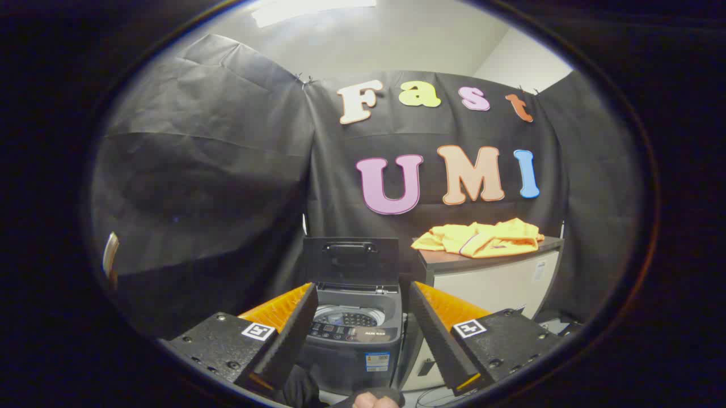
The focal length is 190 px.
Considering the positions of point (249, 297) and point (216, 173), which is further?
point (249, 297)

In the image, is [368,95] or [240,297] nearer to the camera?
[240,297]

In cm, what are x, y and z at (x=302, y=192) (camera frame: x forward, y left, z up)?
(79.6, 29.1, 9.8)

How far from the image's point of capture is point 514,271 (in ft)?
0.937

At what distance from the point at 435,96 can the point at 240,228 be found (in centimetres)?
113.7

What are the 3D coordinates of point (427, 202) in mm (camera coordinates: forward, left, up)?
(798, -268, 48)

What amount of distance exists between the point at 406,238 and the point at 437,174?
0.362 meters

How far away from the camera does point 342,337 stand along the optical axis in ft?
1.138

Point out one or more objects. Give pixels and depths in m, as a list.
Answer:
- washing machine (353, 334): 0.361 m

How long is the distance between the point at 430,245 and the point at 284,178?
1.890 ft

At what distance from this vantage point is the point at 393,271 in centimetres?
63.2

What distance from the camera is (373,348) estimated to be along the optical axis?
1.062 feet

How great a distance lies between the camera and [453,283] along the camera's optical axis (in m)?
0.303

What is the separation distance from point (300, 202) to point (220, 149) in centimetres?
46.8

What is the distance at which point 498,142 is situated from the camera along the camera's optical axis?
71.3cm

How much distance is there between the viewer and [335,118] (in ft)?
2.793

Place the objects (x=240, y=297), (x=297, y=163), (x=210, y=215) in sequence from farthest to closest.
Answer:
1. (x=297, y=163)
2. (x=240, y=297)
3. (x=210, y=215)

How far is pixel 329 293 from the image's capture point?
63.8 centimetres
